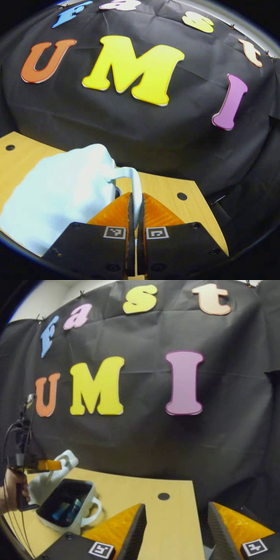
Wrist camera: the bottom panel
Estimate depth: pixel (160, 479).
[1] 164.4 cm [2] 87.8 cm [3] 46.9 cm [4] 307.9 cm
2
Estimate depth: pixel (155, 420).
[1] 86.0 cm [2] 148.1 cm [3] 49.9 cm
1
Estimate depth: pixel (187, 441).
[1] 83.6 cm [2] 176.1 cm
1
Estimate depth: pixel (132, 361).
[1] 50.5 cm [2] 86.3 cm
2
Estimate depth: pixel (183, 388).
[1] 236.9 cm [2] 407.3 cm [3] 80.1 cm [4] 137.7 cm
3
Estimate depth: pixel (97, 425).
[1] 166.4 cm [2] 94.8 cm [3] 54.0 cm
2
